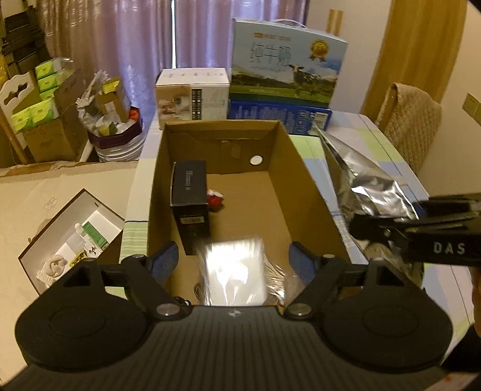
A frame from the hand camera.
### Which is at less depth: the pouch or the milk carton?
The pouch

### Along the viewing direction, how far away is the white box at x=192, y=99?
0.514m

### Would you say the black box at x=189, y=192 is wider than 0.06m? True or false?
False

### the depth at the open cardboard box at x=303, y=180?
0.324m

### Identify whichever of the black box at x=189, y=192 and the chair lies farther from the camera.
The chair

